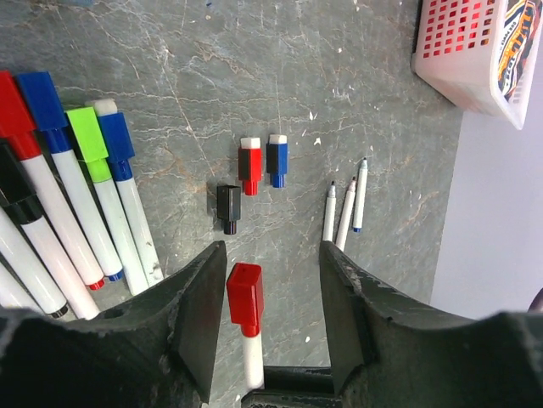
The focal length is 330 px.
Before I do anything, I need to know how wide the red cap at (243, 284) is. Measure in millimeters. 14 millimeters
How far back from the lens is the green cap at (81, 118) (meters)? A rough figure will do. 0.15 meters
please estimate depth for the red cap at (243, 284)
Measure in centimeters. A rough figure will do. 13 centimeters
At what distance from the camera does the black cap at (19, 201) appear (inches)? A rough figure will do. 5 inches
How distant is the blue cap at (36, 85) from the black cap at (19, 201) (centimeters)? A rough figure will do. 5 centimeters
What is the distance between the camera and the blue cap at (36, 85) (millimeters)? 133 millimeters
